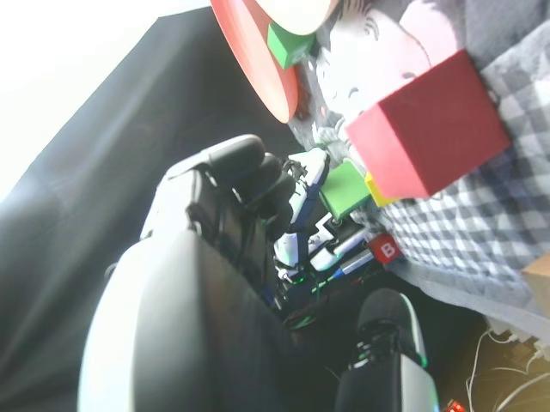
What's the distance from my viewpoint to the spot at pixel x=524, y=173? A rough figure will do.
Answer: 12 centimetres
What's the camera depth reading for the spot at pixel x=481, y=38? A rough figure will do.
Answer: 10 centimetres
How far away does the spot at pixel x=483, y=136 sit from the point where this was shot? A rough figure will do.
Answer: 12 centimetres
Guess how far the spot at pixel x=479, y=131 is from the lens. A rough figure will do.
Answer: 12 centimetres
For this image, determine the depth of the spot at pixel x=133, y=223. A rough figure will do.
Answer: 50 centimetres
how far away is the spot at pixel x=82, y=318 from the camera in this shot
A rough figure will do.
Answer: 49 centimetres
